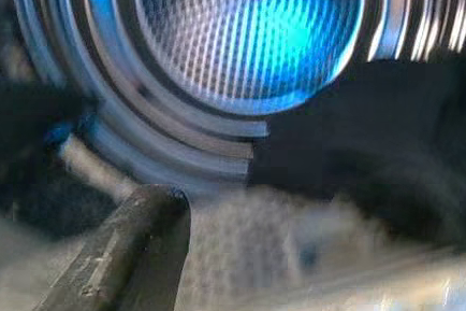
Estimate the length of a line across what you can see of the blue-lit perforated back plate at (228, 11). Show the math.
Physical span ≈ 30.2 cm
Edge pixels: (139, 11), (361, 11)
Span in pixels = 361 - 139 = 222 px
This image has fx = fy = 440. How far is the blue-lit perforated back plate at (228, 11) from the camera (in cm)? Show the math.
Depth = focal length × physical span / span in pixels = 440 × 30.2 / 222 = 59.9 cm
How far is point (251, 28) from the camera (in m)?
0.593
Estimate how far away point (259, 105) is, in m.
0.593
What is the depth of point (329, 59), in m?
0.591
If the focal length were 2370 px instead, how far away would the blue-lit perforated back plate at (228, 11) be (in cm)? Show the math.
Depth = focal length × physical span / span in pixels = 2370 × 30.2 / 222 = 322.4 cm
